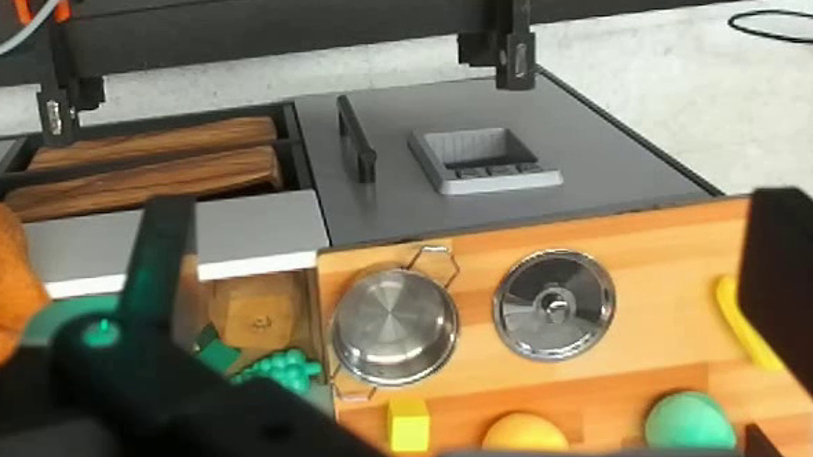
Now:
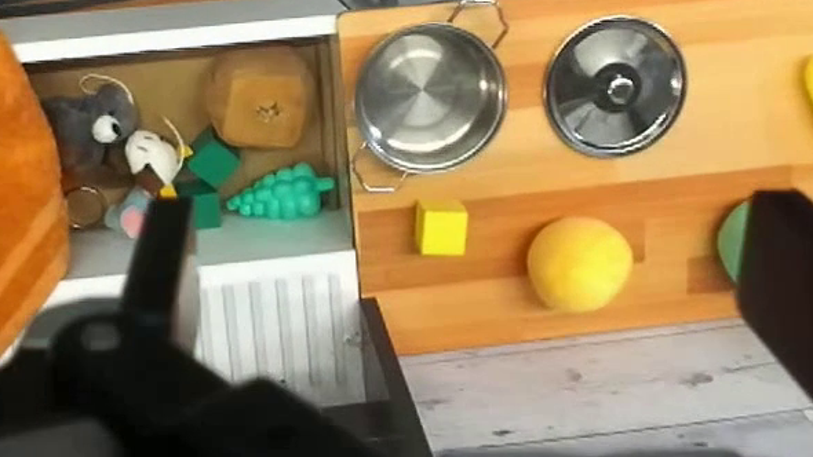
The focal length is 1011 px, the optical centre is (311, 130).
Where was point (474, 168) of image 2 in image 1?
[434, 378]
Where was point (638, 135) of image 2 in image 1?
[575, 343]
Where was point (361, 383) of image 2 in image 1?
out of view
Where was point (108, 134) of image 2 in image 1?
hidden
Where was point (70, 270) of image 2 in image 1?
out of view
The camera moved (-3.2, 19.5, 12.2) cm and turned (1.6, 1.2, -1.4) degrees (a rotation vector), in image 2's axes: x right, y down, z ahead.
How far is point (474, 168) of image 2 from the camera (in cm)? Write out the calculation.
Match in image 1: (434, 378)
Lens distortion: small
Without the rotation = (434, 378) rotated by (-1.6, -1.2, 1.4) degrees = (407, 410)
Disparity in y = 410 - 168 = 242 px
Pixels from centre = 410 - 130 = 280 px
Depth = (focal length * move down - pixels from centre * move ahead) / disparity = (1011 * 19.5 - 280 * 12.2) / 242 = (19714.5 - 3416) / 242 = 16298.5 / 242 = 67.3 cm
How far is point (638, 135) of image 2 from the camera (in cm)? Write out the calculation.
Match in image 1: (575, 343)
Lens distortion: small
Without the rotation = (575, 343) rotated by (-1.6, -1.2, 1.4) degrees = (548, 378)
Disparity in y = 378 - 135 = 243 px
Pixels from centre = 378 - 130 = 248 px
Depth = (focal length * move down - pixels from centre * move ahead) / disparity = (1011 * 19.5 - 248 * 12.2) / 243 = (19714.5 - 3025.6) / 243 = 16688.9 / 243 = 68.7 cm
